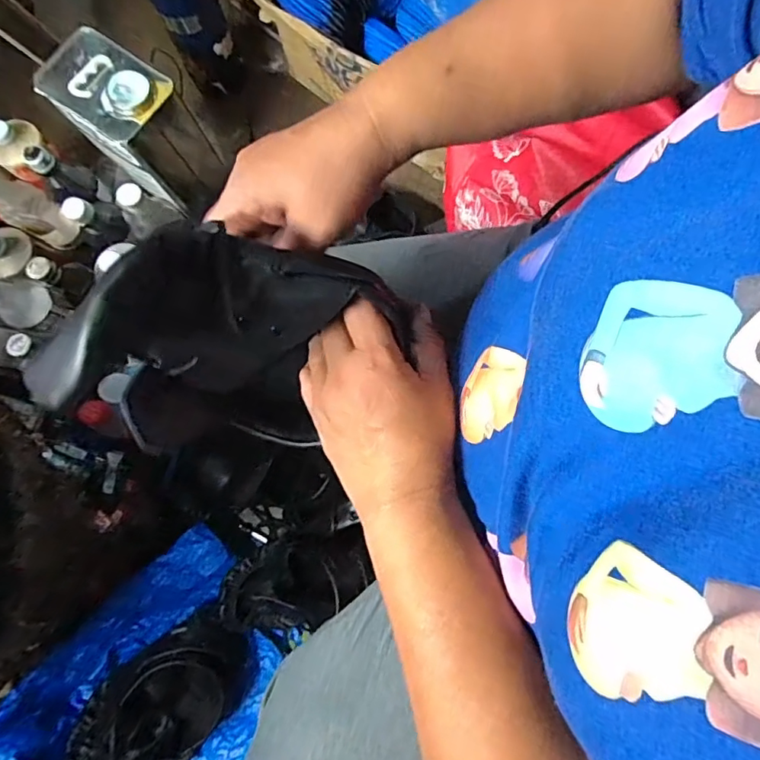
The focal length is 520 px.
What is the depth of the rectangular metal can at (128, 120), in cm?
76.5
